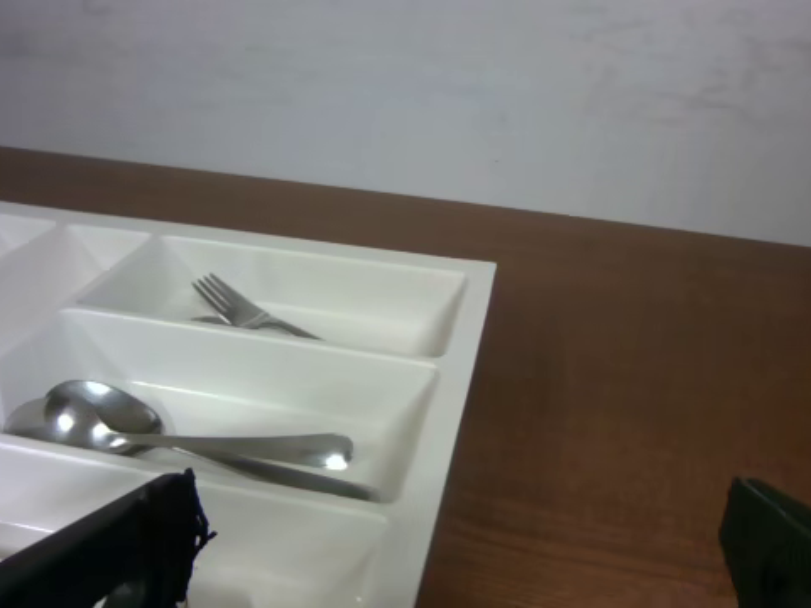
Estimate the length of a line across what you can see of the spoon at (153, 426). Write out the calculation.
Actual size ~ 18.6 cm
Opposite edges: (27, 403), (346, 463)
Size in pixels = sqrt((346 - 27)**2 + (463 - 403)**2) = 325 px
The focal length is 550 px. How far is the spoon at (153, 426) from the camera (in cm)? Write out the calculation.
Depth = focal length * actual size / size in pixels = 550 * 18.6 / 325 = 31.5 cm
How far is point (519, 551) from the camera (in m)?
0.279
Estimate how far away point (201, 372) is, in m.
0.355
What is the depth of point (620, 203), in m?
0.598
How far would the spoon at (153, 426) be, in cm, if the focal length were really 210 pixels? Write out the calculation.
Depth = focal length * actual size / size in pixels = 210 * 18.6 / 325 = 12.0 cm
